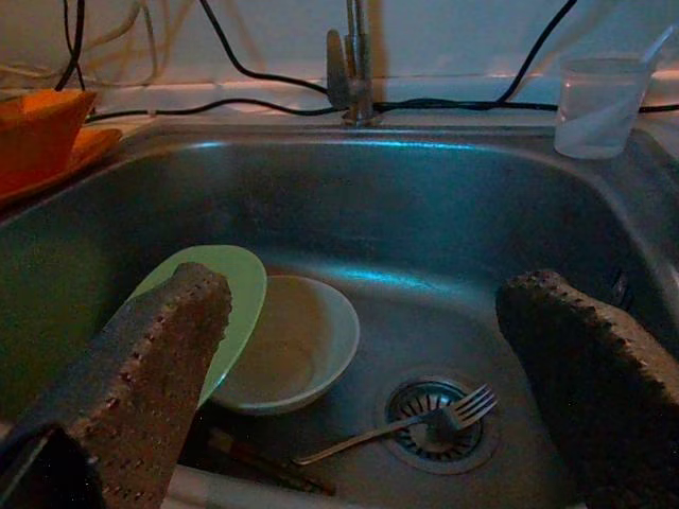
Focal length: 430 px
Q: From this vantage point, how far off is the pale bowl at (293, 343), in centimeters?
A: 40.7 cm
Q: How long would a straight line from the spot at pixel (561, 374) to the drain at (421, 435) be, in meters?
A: 0.300 m
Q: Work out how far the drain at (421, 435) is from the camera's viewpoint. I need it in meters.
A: 0.349 m
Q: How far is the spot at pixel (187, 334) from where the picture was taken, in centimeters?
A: 7.9 cm
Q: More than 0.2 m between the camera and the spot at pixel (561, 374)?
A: nope
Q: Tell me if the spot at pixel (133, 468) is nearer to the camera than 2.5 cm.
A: nope
